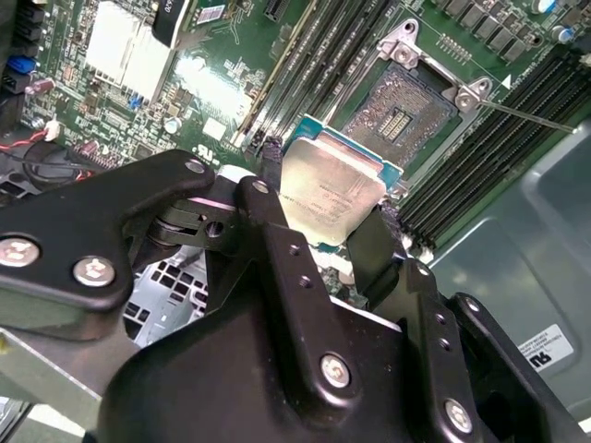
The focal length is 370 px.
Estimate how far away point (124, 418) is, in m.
0.049
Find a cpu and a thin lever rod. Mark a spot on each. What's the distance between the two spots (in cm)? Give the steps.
Cpu: at (337, 180), depth ~ 14.2 cm
Thin lever rod: at (526, 114), depth ~ 21.6 cm
Offset in the image plane ~ 13.1 cm
Depth offset = 21.6 - 14.2 = 7.4 cm
Distance = sqrt(offset in the image plane**2 + depth offset**2) = sqrt(13.1**2 + 7.4**2) = 15.0 cm
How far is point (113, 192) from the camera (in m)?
0.079
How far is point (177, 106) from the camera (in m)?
0.237
